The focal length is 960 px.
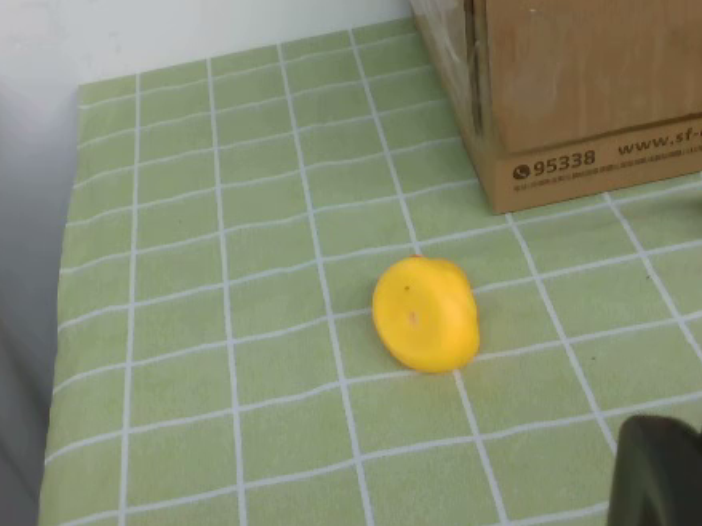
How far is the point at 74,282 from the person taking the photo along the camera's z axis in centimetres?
51.9

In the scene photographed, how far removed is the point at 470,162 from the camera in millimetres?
537

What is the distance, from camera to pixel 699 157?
1.597 ft

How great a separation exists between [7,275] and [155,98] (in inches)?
8.93

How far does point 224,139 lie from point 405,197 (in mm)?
139

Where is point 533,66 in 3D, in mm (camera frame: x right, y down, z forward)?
(82, -89, 438)

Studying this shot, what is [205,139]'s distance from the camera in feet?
1.988

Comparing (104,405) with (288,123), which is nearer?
(104,405)

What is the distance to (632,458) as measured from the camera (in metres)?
0.107

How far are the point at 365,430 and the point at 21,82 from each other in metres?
0.407

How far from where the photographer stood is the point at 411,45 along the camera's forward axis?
0.652 metres

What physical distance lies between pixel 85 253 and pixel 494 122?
0.238 m

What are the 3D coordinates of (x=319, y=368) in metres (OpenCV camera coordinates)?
(-0.015, 0.048, 0.442)

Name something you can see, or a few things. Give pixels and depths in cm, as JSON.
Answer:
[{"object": "yellow rubber duck", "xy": [426, 312], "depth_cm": 42.2}, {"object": "green checked tablecloth", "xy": [251, 374], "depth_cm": 44.6}]

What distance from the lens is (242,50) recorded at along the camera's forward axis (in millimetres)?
682

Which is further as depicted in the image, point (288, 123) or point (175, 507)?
point (288, 123)

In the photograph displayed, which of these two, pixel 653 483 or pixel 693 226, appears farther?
pixel 693 226

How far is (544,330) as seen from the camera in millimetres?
435
